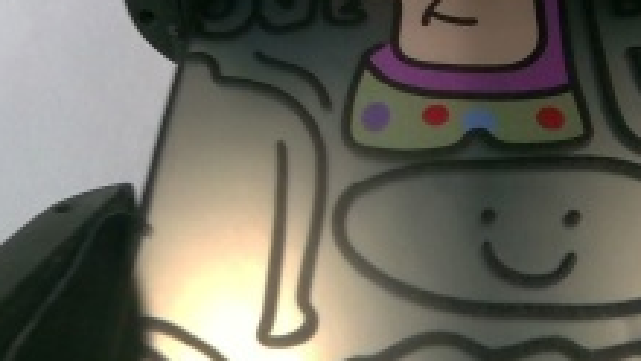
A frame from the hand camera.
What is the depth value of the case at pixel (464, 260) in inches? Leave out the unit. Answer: 2.8
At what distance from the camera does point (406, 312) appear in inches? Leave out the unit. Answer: 2.7
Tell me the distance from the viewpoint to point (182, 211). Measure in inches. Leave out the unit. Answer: 3.1
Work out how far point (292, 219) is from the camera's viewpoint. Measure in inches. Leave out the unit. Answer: 3.0
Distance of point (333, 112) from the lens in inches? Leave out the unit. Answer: 3.3
